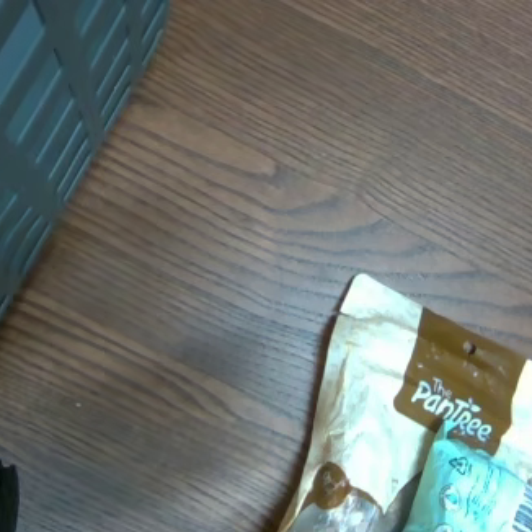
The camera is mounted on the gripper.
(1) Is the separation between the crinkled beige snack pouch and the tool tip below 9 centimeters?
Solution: No
